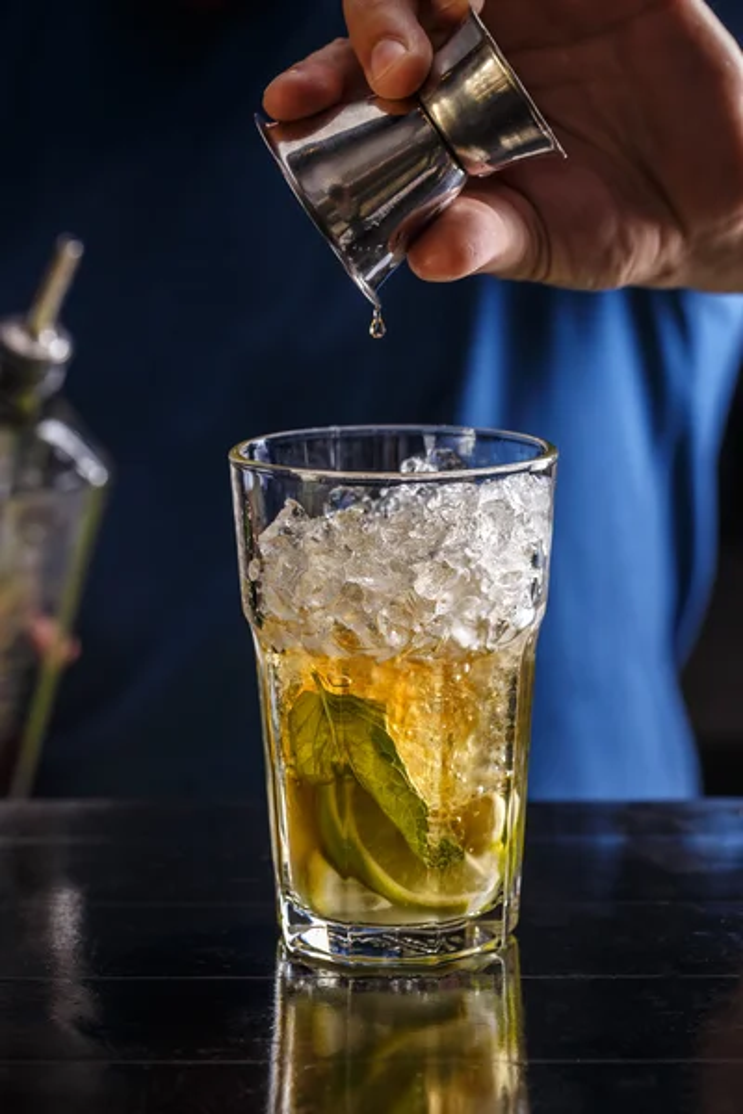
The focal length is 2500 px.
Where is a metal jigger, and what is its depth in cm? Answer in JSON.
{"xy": [409, 155], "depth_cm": 67.2}
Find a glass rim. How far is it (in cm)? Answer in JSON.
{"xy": [396, 476], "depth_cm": 61.0}
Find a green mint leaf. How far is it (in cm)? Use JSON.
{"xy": [368, 762], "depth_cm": 62.8}
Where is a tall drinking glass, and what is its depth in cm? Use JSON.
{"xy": [394, 680], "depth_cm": 62.8}
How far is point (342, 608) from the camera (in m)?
0.619
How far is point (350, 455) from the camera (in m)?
0.676
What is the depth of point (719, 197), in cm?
79.9
